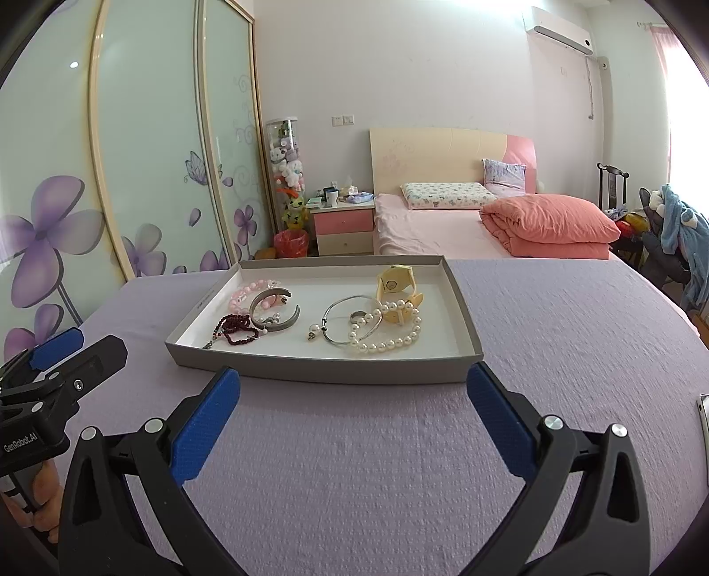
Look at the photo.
1. What is the distance between the silver cuff at pixel (x=284, y=324) and the grey tray at pixel (x=320, y=369), measured point to point?
Options: 0.10 metres | 0.19 metres
0.10 metres
2. How far off is the dark red beads at pixel (x=236, y=330) from the spot at (x=554, y=184)?
Options: 5.68 metres | 2.90 metres
2.90 metres
3. Order the dark red beads at pixel (x=236, y=330) and the spot at (x=428, y=443) by distance to the camera: which is closest?
Options: the dark red beads at pixel (x=236, y=330) | the spot at (x=428, y=443)
the spot at (x=428, y=443)
